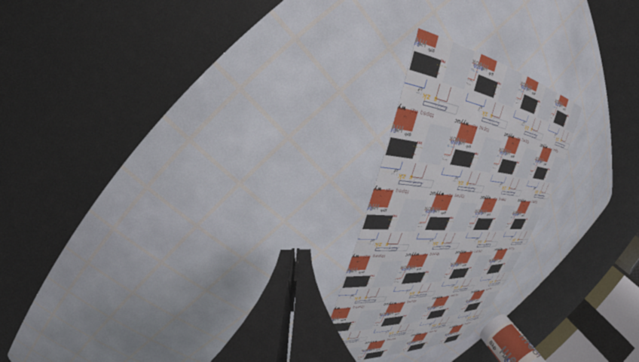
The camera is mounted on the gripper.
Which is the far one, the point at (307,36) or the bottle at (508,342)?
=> bottle at (508,342)
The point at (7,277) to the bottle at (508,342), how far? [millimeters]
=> 505
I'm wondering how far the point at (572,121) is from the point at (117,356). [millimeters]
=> 462
